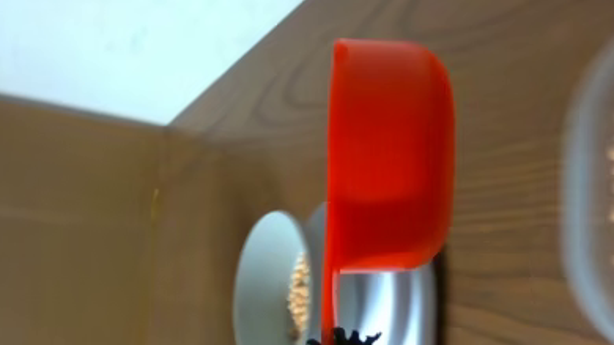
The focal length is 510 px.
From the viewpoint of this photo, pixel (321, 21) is 540mm away.
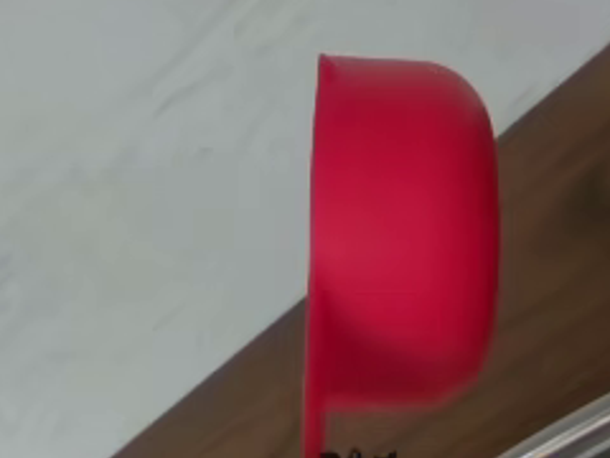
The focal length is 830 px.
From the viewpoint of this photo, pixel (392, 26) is 401mm away.
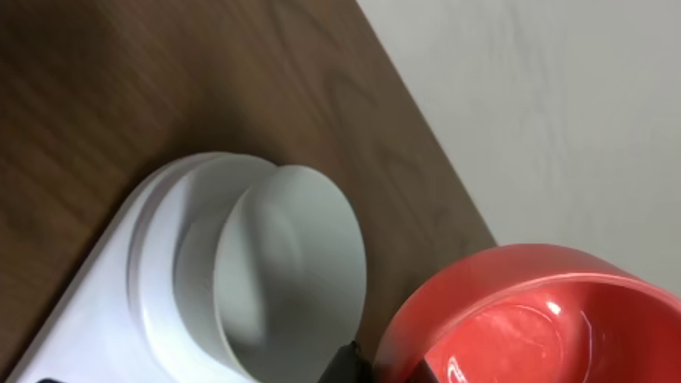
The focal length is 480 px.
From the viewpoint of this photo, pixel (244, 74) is 356mm away.
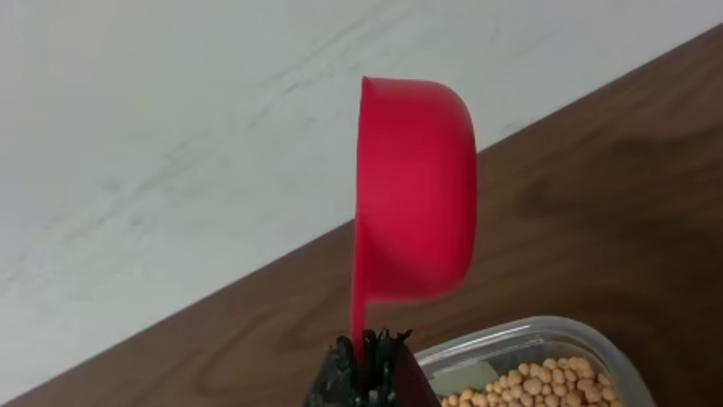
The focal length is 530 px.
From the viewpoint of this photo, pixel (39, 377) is 656mm away.
